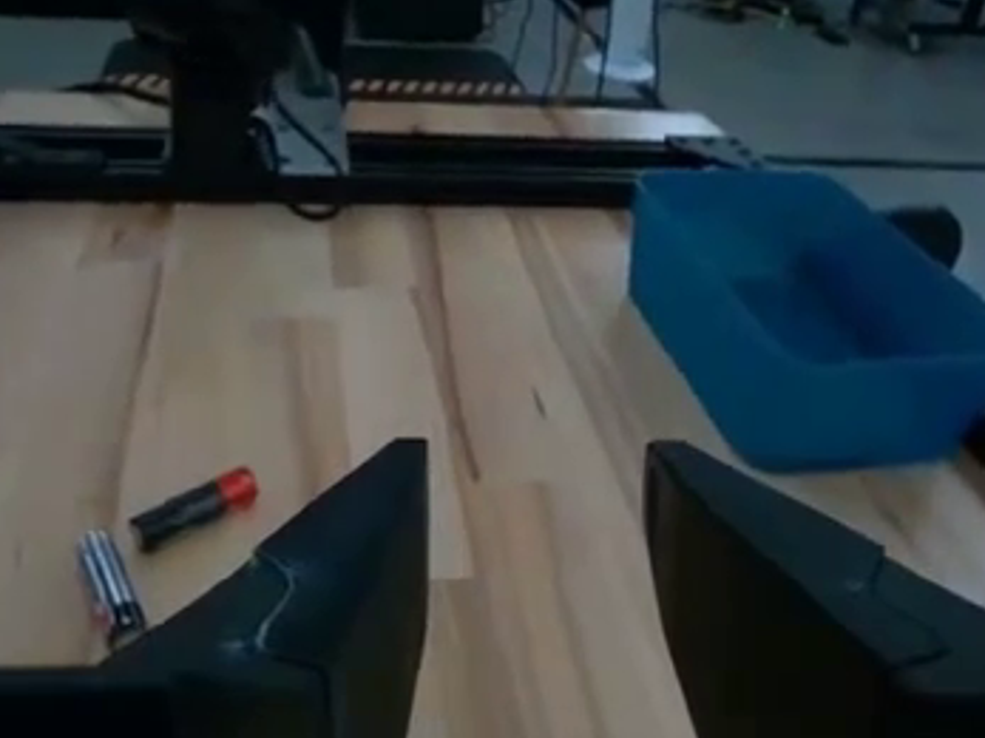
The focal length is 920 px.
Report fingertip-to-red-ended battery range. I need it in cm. 26.2 cm
